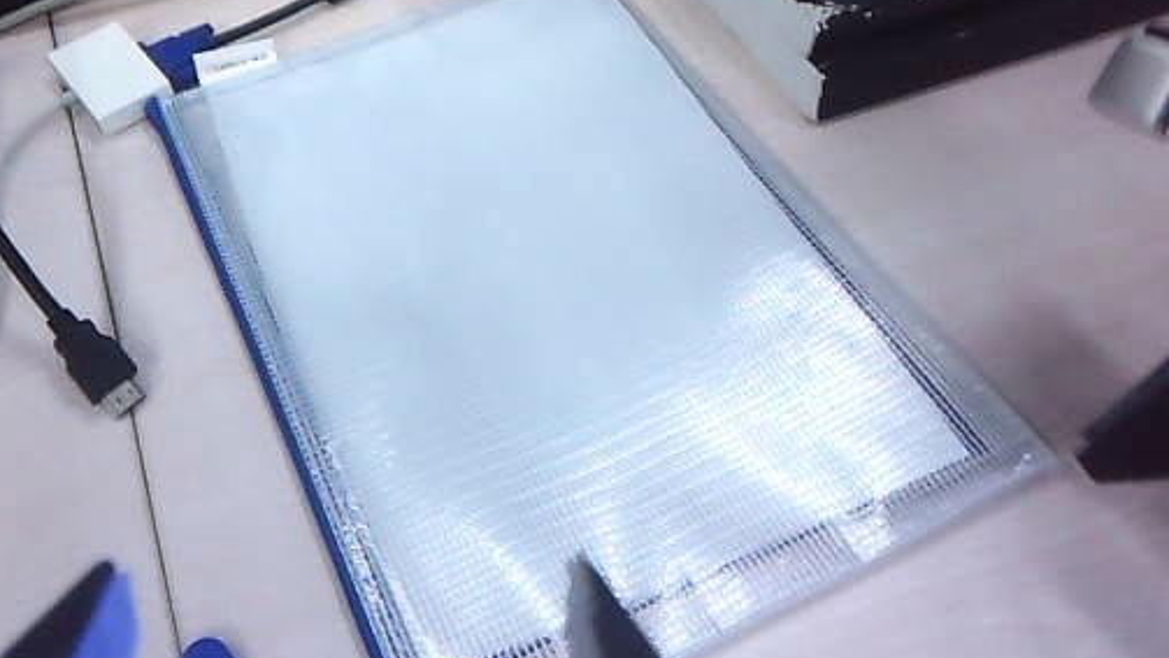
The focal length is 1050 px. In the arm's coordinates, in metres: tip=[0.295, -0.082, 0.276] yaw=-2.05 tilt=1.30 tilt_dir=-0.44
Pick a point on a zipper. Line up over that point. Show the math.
Zipper: pixel (275, 377)
Going straight down, the gripper lands: below the picture
Gap right in the picture ≈ -0.084 m
Gap up in the picture ≈ 0.194 m
Picture right, in the arm's axes = (cos(yaw), sin(yaw)) = (cos(-2.05), sin(-2.05)) = (-0.461, -0.887)
Picture up, in the arm's axes = (-sin(yaw), cos(yaw)) = (0.887, -0.461)
Move = gap right * picture right + gap up * picture up = -0.084 * (-0.461, -0.887) + 0.194 * (0.887, -0.461) = (0.211, -0.015) m
Target = tip + move = (0.295, -0.082) + (0.211, -0.015) = (0.506, -0.097) m
Length of the move = sqrt(0.211^2 + (-0.015)^2) = 0.212 m
Already lined up (within 0.02 m)? 0.212 >= 0.02, so no
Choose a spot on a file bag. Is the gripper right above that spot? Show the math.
File bag: pixel (577, 312)
Going straight down, the gripper lands: below the picture
Gap right in the picture ≈ 0.034 m
Gap up in the picture ≈ 0.225 m
Picture right, in the arm's axes = (cos(yaw), sin(yaw)) = (cos(-2.05), sin(-2.05)) = (-0.461, -0.887)
Picture up, in the arm's axes = (-sin(yaw), cos(yaw)) = (0.887, -0.461)
Move = gap right * picture right + gap up * picture up = 0.034 * (-0.461, -0.887) + 0.225 * (0.887, -0.461) = (0.184, -0.134) m
Target = tip + move = (0.295, -0.082) + (0.184, -0.134) = (0.479, -0.216) m
Length of the move = sqrt(0.184^2 + (-0.134)^2) = 0.228 m
Lined up (within 0.02 m)? 0.228 >= 0.02, so no
